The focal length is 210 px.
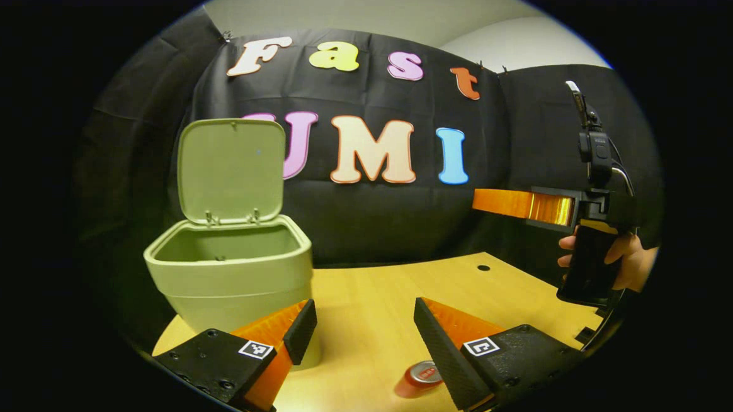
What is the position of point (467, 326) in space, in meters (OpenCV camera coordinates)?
(0.059, 0.079, 0.084)

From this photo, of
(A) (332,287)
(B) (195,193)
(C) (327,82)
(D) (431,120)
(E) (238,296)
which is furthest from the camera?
(D) (431,120)

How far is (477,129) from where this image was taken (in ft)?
2.507

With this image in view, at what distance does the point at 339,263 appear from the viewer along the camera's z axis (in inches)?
29.88

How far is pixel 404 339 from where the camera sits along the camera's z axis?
309mm

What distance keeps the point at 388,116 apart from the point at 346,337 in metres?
0.809

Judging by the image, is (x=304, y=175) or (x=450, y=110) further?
(x=450, y=110)

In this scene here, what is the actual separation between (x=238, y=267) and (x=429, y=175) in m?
0.739

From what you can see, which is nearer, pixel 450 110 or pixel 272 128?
pixel 272 128

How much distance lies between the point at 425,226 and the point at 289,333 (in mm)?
756

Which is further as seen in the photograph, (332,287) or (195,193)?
(332,287)

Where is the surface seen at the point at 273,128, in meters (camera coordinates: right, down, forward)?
(-0.154, -0.146, 0.282)

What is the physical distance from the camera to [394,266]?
0.645m

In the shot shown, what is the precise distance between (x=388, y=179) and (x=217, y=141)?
0.583 m

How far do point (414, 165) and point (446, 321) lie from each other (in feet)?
2.321

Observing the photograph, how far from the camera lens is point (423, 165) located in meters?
0.746

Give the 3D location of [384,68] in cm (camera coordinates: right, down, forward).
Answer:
(8.2, -69.0, 68.0)

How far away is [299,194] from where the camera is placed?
666 mm

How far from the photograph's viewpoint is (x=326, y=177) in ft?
2.222

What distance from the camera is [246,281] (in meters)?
0.148

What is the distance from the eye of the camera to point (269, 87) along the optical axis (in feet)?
1.913

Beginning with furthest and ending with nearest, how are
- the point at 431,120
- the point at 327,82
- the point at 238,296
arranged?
the point at 431,120 > the point at 327,82 > the point at 238,296

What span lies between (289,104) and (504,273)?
104.7 centimetres
